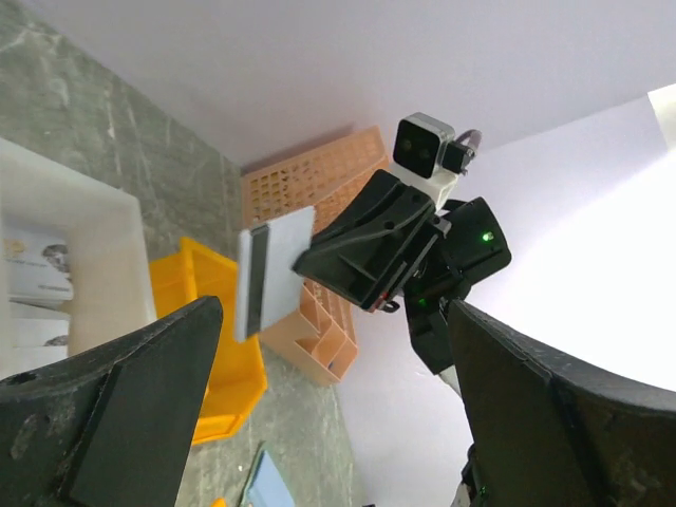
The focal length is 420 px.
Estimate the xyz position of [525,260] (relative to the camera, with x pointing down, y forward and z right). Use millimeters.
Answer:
(9, 922, 422)

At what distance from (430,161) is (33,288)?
0.306 meters

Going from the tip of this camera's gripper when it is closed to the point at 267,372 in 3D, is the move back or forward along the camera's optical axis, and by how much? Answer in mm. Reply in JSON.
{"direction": "back", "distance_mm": 49}

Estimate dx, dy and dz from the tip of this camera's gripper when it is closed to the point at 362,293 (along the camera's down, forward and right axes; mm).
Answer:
(9, 162, 18)

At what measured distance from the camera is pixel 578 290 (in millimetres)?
883

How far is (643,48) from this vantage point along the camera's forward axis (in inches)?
29.88

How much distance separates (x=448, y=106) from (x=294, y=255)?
2.099 feet

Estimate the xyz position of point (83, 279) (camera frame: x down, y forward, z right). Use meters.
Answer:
(0.018, 0.316, -0.195)

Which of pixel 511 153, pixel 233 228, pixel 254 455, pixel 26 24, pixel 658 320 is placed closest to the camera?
pixel 254 455

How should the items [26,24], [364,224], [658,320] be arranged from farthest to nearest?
1. [658,320]
2. [26,24]
3. [364,224]

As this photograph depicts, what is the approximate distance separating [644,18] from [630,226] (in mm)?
401

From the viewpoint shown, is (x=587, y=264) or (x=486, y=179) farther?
(x=486, y=179)

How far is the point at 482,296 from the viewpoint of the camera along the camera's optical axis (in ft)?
3.070

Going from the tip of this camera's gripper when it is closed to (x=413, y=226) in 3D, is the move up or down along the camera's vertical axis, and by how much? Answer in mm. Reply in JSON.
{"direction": "up", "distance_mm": 41}

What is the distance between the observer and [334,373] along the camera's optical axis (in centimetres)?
86.4

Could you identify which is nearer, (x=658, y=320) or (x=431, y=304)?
(x=431, y=304)

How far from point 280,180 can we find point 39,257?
492 mm

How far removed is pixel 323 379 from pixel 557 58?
2.387 feet

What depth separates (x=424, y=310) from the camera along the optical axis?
390 mm

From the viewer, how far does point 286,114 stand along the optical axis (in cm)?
67.8

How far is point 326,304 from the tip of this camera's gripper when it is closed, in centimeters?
65.9

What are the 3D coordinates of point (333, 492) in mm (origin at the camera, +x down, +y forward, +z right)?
(420, 728, -7)

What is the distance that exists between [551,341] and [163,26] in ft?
2.941

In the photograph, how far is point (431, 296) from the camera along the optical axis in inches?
15.12

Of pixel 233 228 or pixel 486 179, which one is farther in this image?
pixel 486 179

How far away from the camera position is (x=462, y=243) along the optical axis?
374 millimetres

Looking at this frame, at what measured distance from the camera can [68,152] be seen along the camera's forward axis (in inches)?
14.84
